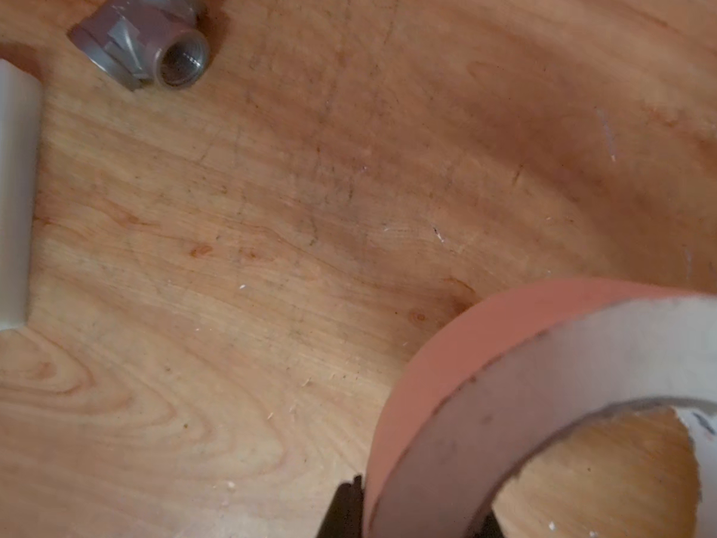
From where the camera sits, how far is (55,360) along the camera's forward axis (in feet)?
0.594

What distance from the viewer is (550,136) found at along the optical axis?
0.171m

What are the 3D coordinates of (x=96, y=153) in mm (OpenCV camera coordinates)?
(-109, -45, 185)

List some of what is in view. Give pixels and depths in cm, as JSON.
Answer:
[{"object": "grey pipe tee", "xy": [145, 34], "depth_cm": 16.0}]

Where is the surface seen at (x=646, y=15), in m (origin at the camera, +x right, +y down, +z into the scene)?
(0.132, -0.109, 0.171)

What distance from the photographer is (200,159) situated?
0.595 ft

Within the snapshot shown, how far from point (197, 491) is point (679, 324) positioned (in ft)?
0.595

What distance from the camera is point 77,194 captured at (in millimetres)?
184

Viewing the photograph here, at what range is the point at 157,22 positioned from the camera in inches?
6.32

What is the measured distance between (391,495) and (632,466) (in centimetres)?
15.1

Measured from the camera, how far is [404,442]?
0.070 m

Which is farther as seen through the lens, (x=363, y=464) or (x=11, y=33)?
(x=11, y=33)

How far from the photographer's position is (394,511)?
0.228 ft

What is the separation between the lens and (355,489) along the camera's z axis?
8.5 centimetres

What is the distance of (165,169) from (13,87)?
0.058 m

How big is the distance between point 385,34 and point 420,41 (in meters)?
0.016
